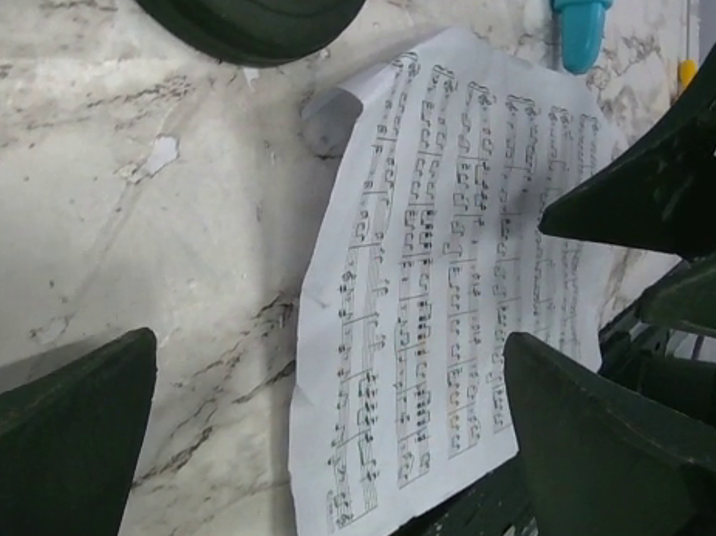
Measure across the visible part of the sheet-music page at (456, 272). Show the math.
Real size ≈ 21.1 cm
Opposite edges: (429, 509), (483, 42)
Apparent size = √((483 - 429)² + (509 - 42)²) = 470 px
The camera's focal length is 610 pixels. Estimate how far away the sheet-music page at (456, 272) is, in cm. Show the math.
Depth = focal length × real size / apparent size = 610 × 21.1 / 470 = 27.4 cm
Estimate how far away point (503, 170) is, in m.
0.31
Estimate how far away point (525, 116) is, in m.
0.32
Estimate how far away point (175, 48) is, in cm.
16.6
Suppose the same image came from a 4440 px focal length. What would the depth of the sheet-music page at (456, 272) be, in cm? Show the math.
Depth = focal length × real size / apparent size = 4440 × 21.1 / 470 = 199.3 cm
